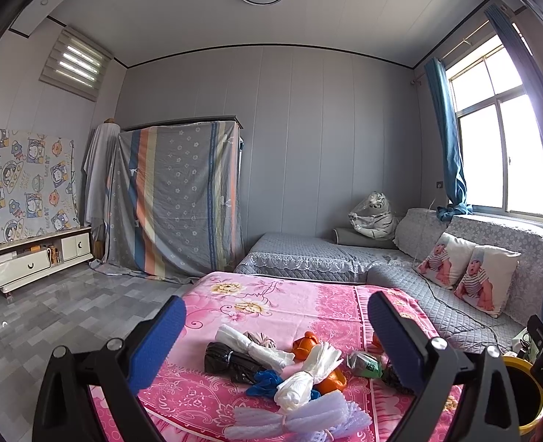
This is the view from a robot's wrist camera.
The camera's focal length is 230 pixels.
the surface at (301, 287) or the surface at (209, 181) in front = surface at (301, 287)
estimated depth of the surface at (214, 92) (feet) = 8
the surface at (280, 41) camera distance (feet) = 8
lens-to-surface at (177, 216) distance (feet) = 7
distance between the surface at (426, 120) and the surface at (209, 181) (feet) = 9
